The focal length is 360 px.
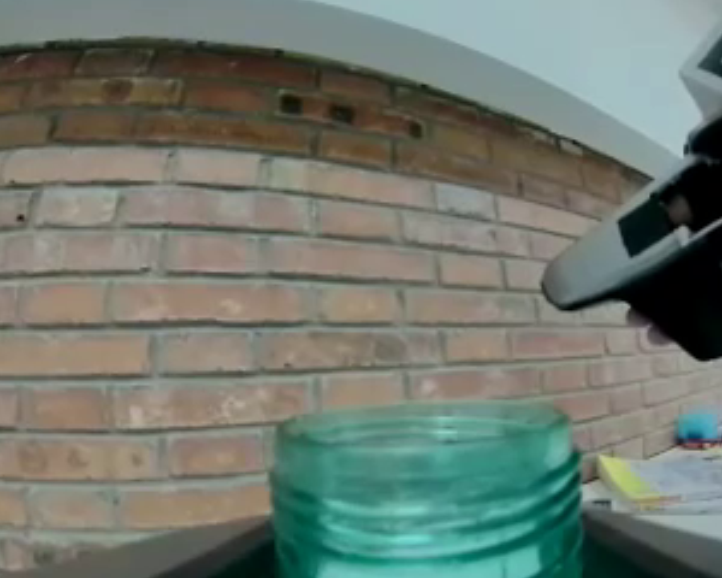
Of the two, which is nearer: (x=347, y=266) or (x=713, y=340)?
(x=713, y=340)

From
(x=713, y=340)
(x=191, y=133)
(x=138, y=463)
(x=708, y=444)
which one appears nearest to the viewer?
(x=713, y=340)

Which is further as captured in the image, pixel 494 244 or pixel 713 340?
pixel 494 244

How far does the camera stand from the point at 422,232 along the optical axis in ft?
1.731

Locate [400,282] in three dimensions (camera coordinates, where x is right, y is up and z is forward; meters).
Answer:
(0.054, 0.009, 0.502)

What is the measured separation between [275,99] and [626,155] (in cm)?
68.8

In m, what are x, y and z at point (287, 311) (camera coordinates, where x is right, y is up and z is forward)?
(-0.090, -0.027, 0.450)

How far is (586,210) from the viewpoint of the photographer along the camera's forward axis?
65.0 cm

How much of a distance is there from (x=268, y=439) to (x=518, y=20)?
0.720 m

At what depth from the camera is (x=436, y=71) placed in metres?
0.502

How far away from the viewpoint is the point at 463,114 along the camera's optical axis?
601mm

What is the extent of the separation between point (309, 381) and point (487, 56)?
503 millimetres

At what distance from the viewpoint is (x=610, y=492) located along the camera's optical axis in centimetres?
43.7

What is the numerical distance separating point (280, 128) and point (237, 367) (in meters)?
0.324

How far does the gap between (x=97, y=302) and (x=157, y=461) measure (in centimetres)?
19.3

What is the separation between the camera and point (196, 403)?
39.8 cm

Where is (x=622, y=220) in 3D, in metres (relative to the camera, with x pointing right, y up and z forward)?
(0.117, 0.035, 0.140)

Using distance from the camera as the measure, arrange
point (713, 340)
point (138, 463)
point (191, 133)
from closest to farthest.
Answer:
point (713, 340) → point (138, 463) → point (191, 133)

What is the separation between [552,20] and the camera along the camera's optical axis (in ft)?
1.745

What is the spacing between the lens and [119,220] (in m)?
0.420

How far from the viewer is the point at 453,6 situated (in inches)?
17.94

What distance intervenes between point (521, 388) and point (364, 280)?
297mm

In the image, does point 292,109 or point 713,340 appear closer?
point 713,340
